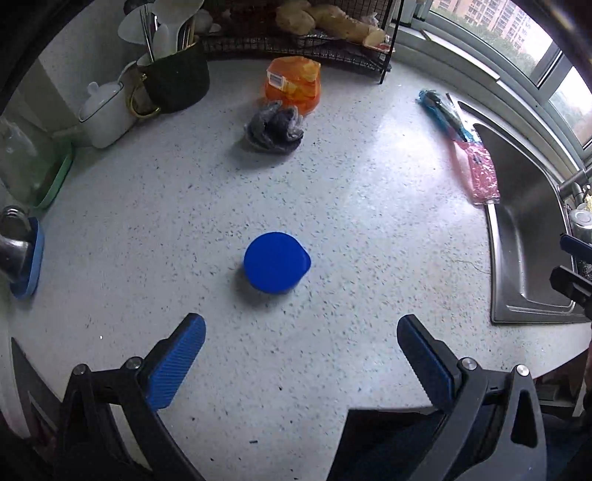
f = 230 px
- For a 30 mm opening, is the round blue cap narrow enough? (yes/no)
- no
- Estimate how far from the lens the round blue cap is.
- Measured from the camera, the round blue cap is 166 mm away.
